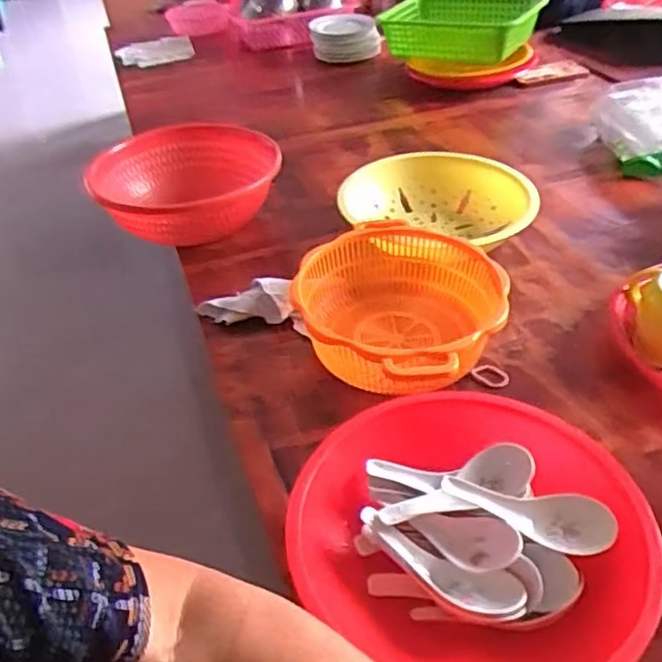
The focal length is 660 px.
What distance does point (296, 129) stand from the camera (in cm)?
123.3

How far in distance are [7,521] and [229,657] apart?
0.127 meters

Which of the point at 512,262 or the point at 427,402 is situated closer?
the point at 427,402

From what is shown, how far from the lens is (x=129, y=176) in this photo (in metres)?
0.989

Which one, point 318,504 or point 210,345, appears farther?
point 210,345

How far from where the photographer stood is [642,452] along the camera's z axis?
0.602 meters

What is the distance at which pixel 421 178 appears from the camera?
3.186 feet

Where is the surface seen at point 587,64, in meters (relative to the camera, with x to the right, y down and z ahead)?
(0.532, -0.552, 1.373)

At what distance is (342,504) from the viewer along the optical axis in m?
0.525

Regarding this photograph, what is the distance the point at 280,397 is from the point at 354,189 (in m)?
0.378

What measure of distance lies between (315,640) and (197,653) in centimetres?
6.0

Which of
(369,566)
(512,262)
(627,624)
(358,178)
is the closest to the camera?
(627,624)

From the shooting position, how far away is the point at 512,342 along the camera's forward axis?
732 mm

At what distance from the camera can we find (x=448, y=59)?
1.319m

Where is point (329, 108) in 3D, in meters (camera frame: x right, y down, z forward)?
(-0.003, -0.456, 1.361)

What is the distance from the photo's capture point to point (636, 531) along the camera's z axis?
0.461 metres

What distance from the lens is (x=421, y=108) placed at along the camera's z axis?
1.302m

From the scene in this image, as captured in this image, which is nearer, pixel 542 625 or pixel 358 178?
pixel 542 625

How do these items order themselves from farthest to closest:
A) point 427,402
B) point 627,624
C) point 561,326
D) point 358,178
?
1. point 358,178
2. point 561,326
3. point 427,402
4. point 627,624

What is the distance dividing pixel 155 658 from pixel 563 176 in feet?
3.058

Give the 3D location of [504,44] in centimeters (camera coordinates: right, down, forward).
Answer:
(33.2, -54.6, 126.6)

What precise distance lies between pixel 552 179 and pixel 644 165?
0.442 ft

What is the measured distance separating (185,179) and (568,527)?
0.782 m
